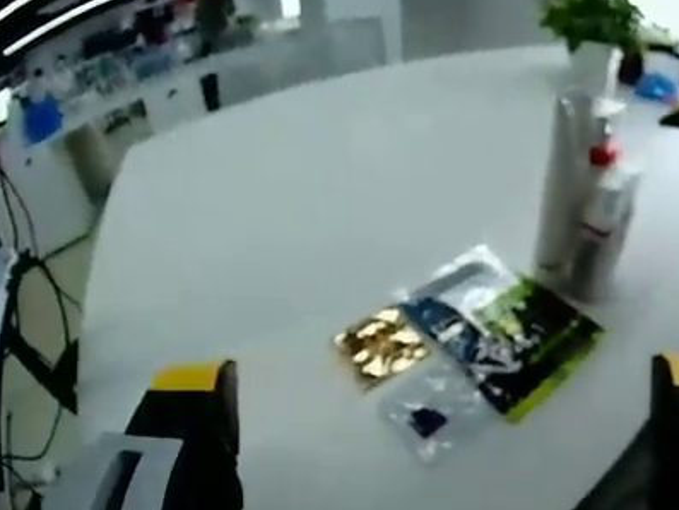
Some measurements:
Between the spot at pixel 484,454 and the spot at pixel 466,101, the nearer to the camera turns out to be the spot at pixel 484,454.
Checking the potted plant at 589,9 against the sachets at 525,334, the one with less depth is the sachets.
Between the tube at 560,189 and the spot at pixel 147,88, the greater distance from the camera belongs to the spot at pixel 147,88.
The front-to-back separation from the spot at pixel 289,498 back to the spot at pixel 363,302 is 13 centimeters.
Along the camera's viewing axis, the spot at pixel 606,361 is 22 centimeters out.
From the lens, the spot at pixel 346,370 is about 28 centimeters away.
